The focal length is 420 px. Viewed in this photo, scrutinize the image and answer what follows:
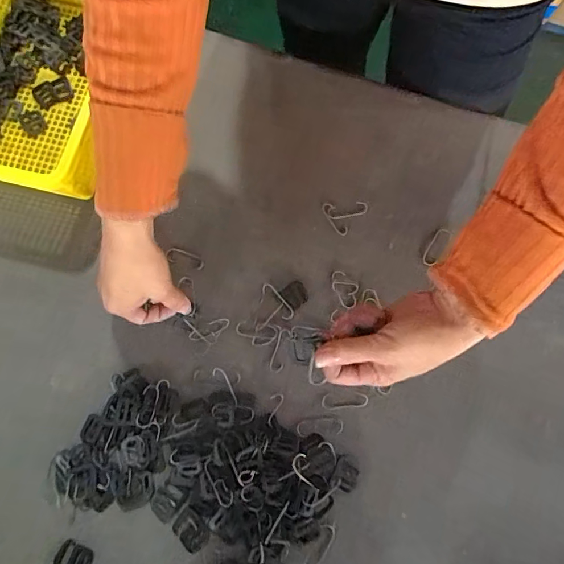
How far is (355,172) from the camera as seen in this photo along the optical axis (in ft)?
1.53

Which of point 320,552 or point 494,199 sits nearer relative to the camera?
point 494,199

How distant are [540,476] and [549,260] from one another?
0.805 feet

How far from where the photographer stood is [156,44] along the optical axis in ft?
0.90

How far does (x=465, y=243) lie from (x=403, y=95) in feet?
0.84

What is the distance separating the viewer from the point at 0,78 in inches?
19.17

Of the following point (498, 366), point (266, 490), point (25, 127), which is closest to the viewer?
point (266, 490)

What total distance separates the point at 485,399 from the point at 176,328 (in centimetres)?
31.6

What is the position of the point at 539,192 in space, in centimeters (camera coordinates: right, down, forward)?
(16.6, -5.8, 27.5)

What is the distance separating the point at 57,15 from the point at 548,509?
2.523 ft

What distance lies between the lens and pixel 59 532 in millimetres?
394

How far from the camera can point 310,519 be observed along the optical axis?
1.283 ft

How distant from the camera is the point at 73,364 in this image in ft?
1.41

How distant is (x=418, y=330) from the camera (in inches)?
12.27

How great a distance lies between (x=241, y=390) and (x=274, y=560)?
0.496 ft

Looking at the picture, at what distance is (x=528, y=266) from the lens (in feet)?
0.93

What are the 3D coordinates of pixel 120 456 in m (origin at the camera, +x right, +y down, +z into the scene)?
(-0.154, 0.167, 0.403)

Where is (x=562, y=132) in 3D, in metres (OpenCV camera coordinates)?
(0.176, -0.094, 0.269)

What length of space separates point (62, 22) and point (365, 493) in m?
0.64

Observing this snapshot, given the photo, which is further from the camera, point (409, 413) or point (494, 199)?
point (409, 413)

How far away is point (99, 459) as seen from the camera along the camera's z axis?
1.319 feet

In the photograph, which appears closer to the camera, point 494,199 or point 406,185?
point 494,199

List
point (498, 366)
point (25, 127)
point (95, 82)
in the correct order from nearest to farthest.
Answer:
point (95, 82) → point (498, 366) → point (25, 127)
